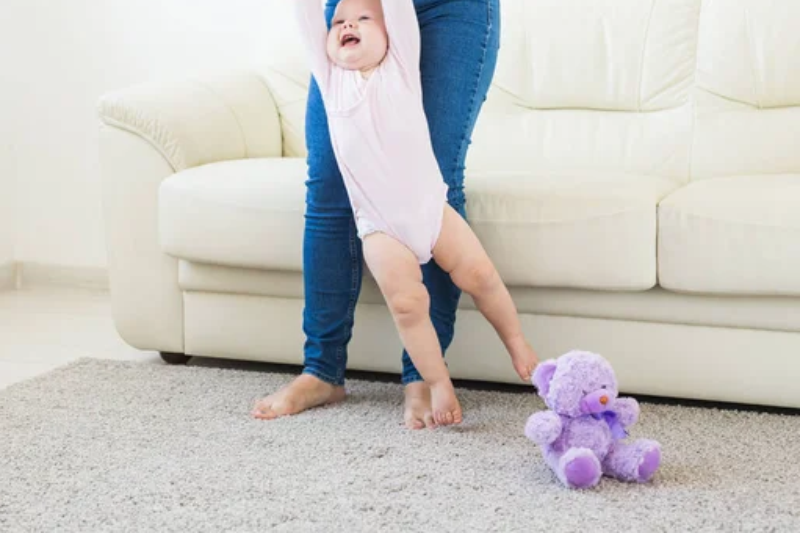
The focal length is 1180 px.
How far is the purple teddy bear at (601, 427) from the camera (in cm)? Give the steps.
Edge pixels: (588, 351), (588, 488)
Real size: about 19.0 cm
Apparent size = 488 - 351 = 137 px
Distance from the camera = focal length * real size / apparent size = 1180 * 19.0 / 137 = 163.6 cm
